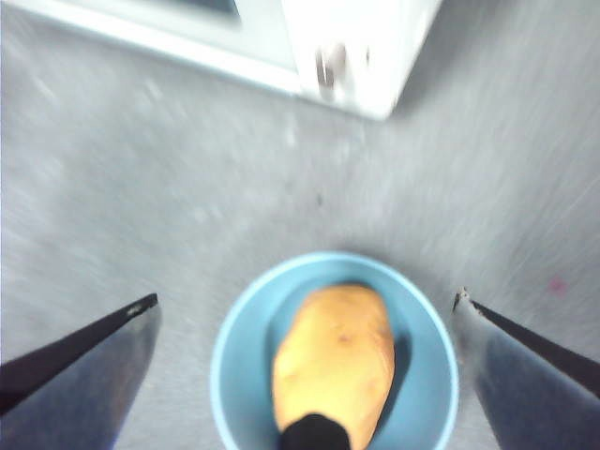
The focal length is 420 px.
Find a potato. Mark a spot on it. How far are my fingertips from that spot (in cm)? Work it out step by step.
Where the fingertips would meet: pixel (307, 305), depth ≈ 13.4 cm
Potato: pixel (334, 358), depth ≈ 20.9 cm
Ahead = object depth - fingertip depth = 20.9 - 13.4 = 7.5 cm
Right of the fingertips ≈ 1.3 cm
Down from the fingertips ≈ 4.1 cm
Distance = √(ahead² + right² + down²) = √(7.5² + 1.3² + 4.1²) = 8.6 cm
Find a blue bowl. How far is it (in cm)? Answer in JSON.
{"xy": [419, 412], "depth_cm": 22.5}
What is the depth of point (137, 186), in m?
0.322
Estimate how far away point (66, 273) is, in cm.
30.6
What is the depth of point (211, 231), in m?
0.303
